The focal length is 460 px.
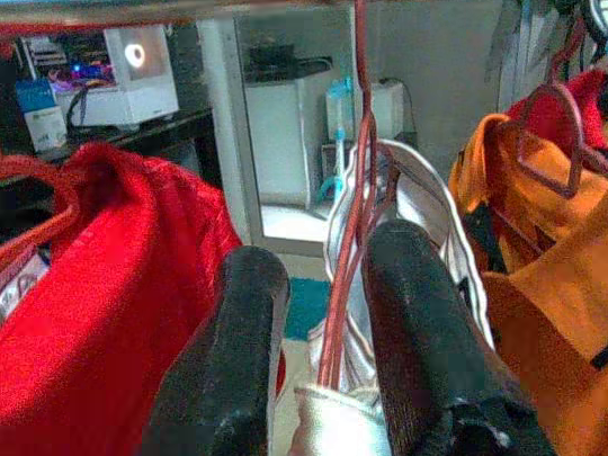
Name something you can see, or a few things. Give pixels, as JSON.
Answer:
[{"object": "hanger wire", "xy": [350, 238]}]

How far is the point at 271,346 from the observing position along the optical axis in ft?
0.238

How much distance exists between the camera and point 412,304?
0.073m

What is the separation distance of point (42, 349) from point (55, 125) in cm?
101.7

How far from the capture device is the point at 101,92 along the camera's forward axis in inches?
43.29

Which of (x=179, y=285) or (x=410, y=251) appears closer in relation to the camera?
(x=410, y=251)

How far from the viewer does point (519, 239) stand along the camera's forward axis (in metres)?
0.307

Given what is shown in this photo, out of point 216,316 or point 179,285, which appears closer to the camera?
point 216,316

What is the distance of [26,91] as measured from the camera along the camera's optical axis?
96.0 centimetres

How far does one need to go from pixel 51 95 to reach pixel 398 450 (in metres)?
1.164

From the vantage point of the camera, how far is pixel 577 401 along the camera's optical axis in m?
0.242

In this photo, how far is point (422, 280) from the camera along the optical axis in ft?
0.253

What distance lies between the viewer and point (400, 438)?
0.071 m

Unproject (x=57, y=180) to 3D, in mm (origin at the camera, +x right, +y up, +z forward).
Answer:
(-123, 24, 225)

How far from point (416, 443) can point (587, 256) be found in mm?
194

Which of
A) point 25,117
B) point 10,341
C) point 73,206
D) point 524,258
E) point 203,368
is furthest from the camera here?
point 25,117

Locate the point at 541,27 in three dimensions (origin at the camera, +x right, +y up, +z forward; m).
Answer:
(0.600, 0.509, 1.180)

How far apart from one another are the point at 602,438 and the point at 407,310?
0.222 metres
